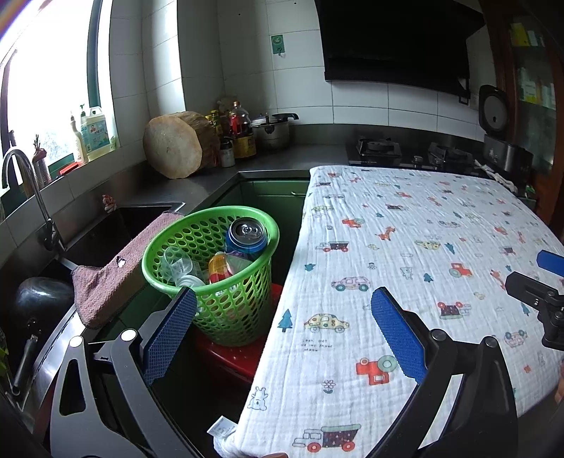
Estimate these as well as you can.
<question>Estimate, in the real 3D scene, the distance from the surface at (106, 254) to the green basket near (212, 260). Give it in inches. Answer in JSON.</question>
<answer>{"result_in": 21.5}</answer>
<question>the depth at the surface at (226, 159) in inches? Answer in JSON.</question>
<answer>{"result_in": 35.8}</answer>
<question>Camera-to-green basket near (212, 260) range in inches? Answer in JSON.</question>
<answer>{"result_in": 17.5}</answer>
<question>camera distance: the surface at (135, 305) less than the surface at (427, 211)? Answer in JSON.</question>
<answer>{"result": true}</answer>
<question>If you measured straight from the surface at (261, 106) to the surface at (427, 211) with a ruler, what would you get in inches? Answer in JSON.</question>
<answer>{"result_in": 44.0}</answer>
<question>Which is closest to the camera between the surface at (106, 254) and the surface at (157, 327)? Answer in JSON.</question>
<answer>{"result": "surface at (157, 327)"}</answer>
<question>please estimate depth for the surface at (181, 56)
Give it in inches. Answer in JSON.</question>
<answer>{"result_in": 27.5}</answer>
<question>what depth is the surface at (261, 106) at
Give it in inches. Answer in JSON.</question>
<answer>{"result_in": 45.7}</answer>
